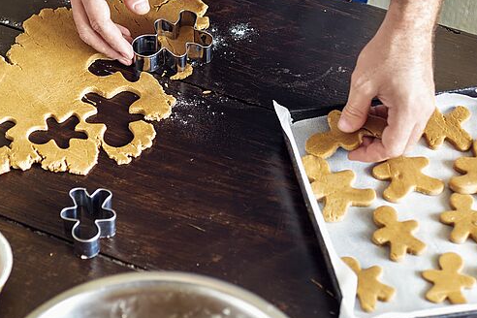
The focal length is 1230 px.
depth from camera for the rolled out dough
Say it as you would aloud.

Forty-six inches.

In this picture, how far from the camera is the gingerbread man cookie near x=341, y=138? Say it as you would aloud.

Forty-three inches.

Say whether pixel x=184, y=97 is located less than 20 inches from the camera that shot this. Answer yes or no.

No.

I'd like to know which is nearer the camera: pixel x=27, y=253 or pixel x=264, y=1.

Pixel x=27, y=253.

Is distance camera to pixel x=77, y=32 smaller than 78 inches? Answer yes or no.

Yes.

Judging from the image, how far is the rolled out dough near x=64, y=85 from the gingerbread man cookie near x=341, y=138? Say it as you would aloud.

Eleven inches.

